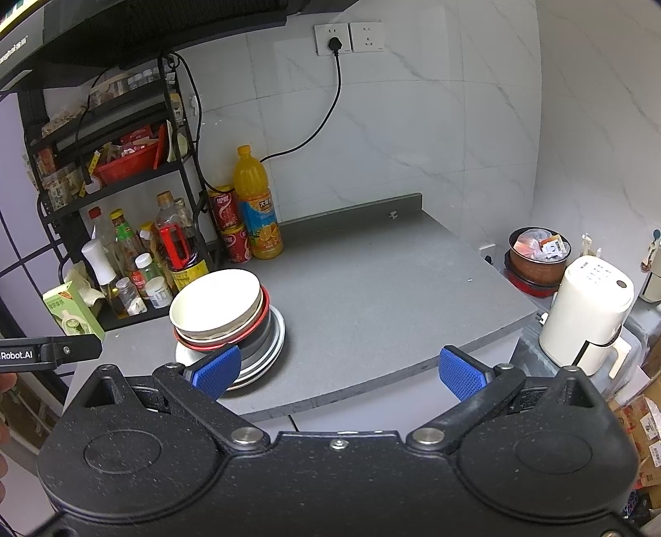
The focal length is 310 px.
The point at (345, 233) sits 80 centimetres from the camera.
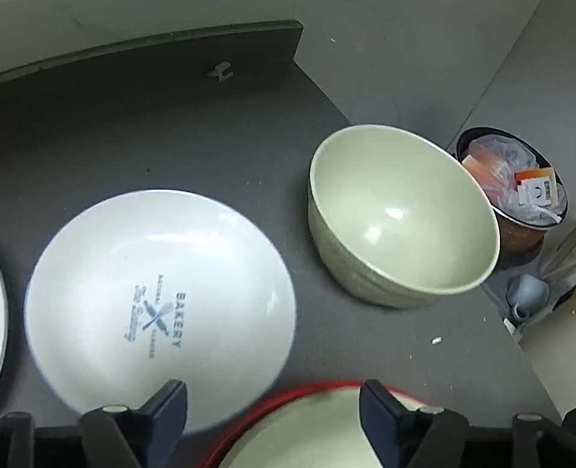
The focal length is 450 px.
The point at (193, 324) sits 29 centimetres from the camera.
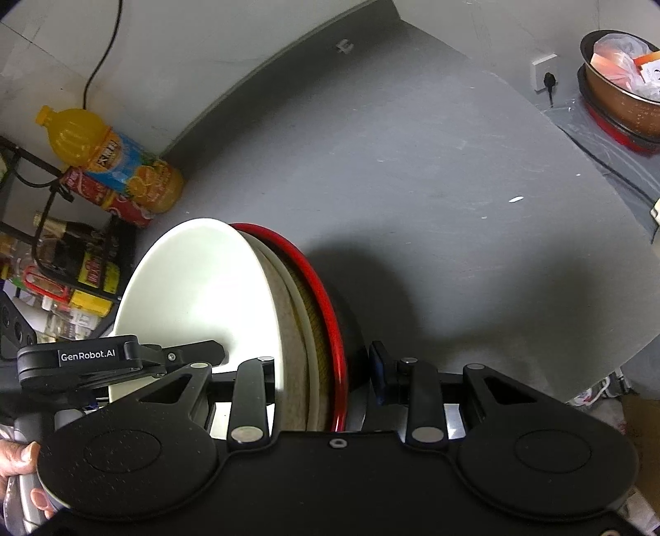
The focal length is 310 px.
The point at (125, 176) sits 34 centimetres from the camera.
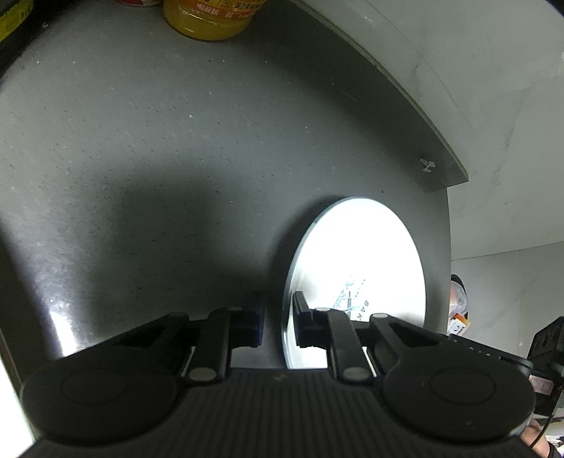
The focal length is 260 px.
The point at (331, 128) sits 23 centimetres from the camera.
